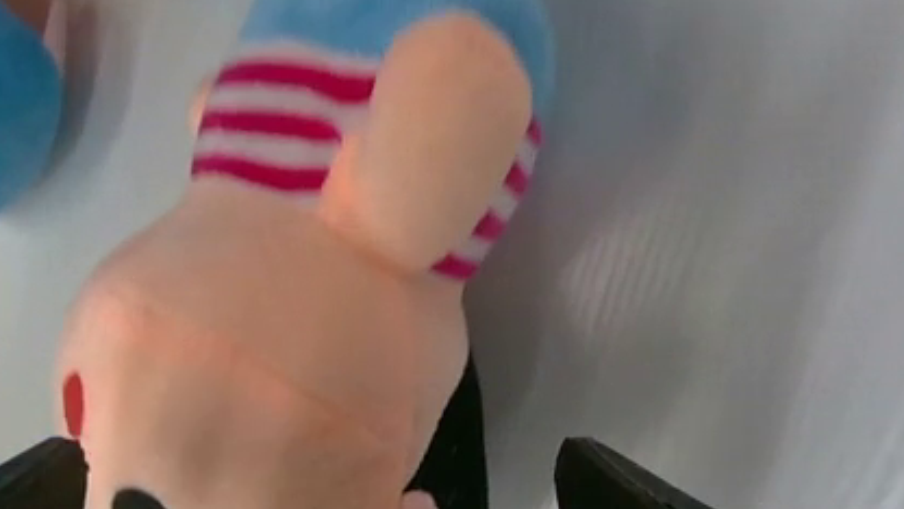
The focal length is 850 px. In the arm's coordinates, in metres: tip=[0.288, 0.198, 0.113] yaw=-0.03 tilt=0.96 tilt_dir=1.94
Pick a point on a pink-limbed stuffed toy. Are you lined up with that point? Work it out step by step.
Pink-limbed stuffed toy: pixel (266, 351)
Spot straight below the gripper: (329, 450)
Offset right in the picture: about -0.012 m
Offset up in the picture: about 0.018 m
Picture right, in the arm's axes = (cos(yaw), sin(yaw)) = (cos(-0.03), sin(-0.03)) = (1.000, -0.030)
Picture up, in the arm's axes = (-sin(yaw), cos(yaw)) = (0.030, 1.000)
Move = offset right * picture right + offset up * picture up = -0.012 * (1.000, -0.030) + 0.018 * (0.030, 1.000) = (-0.011, 0.018) m
New position = tip + move = (0.288, 0.198) + (-0.011, 0.018) = (0.277, 0.216) m
Distance to move = sqrt((-0.011)^2 + 0.018^2) = 0.021 m
Lined up (within 0.02 m)? 0.021 >= 0.02, so no
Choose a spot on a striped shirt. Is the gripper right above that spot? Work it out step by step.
Striped shirt: pixel (281, 107)
Spot straight below the gripper: (329, 450)
Offset right in the picture: about -0.018 m
Offset up in the picture: about 0.065 m
Picture right, in the arm's axes = (cos(yaw), sin(yaw)) = (cos(-0.03), sin(-0.03)) = (1.000, -0.030)
Picture up, in the arm's axes = (-sin(yaw), cos(yaw)) = (0.030, 1.000)
Move = offset right * picture right + offset up * picture up = -0.018 * (1.000, -0.030) + 0.065 * (0.030, 1.000) = (-0.016, 0.066) m
New position = tip + move = (0.288, 0.198) + (-0.016, 0.066) = (0.272, 0.264) m
Distance to move = sqrt((-0.016)^2 + 0.066^2) = 0.068 m
Lined up (within 0.02 m)? 0.068 >= 0.02, so no
